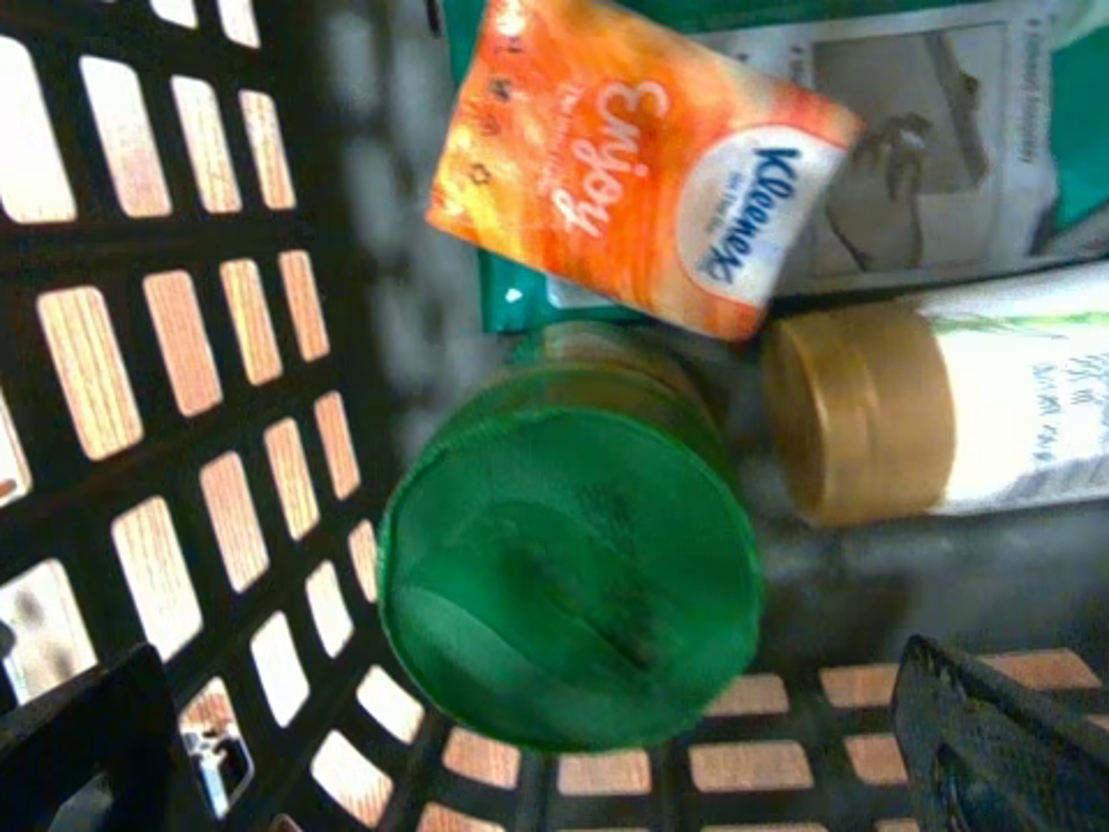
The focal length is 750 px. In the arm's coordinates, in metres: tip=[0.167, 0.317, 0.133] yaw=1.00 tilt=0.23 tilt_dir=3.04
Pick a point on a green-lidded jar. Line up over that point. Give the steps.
Green-lidded jar: pixel (571, 588)
Spot straight below the gripper: (548, 589)
Offset right in the image ≈ 0.004 m
Offset up in the image ≈ 0.000 m
Image right, in the arm's axes = (cos(yaw), sin(yaw)) = (cos(1.00), sin(1.00)) = (0.540, 0.841)
Image up, in the arm's axes = (-sin(yaw), cos(yaw)) = (-0.841, 0.540)
Move = offset right · image right + offset up · image up = 0.004 · (0.540, 0.841) + 0.000 · (-0.841, 0.540) = (0.002, 0.003) m
New position = tip + move = (0.167, 0.317) + (0.002, 0.003) = (0.169, 0.320) m
Length of the move = √(0.002² + 0.003²) = 0.004 m
Lined up before moving (within 0.02 m)? 0.004 < 0.02, so yes
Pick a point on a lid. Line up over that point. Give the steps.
Lid: pixel (860, 400)
Spot straight below the gripper: (548, 589)
Offset right in the image ≈ 0.057 m
Offset up in the image ≈ 0.025 m
Image right, in the arm's axes = (cos(yaw), sin(yaw)) = (cos(1.00), sin(1.00)) = (0.540, 0.841)
Image up, in the arm's axes = (-sin(yaw), cos(yaw)) = (-0.841, 0.540)
Move = offset right · image right + offset up · image up = 0.057 · (0.540, 0.841) + 0.025 · (-0.841, 0.540) = (0.010, 0.061) m
New position = tip + move = (0.167, 0.317) + (0.010, 0.061) = (0.177, 0.378) m
Length of the move = √(0.010² + 0.061²) = 0.062 m
Lined up before moving (within 0.02 m)? 0.062 ≥ 0.02, so no
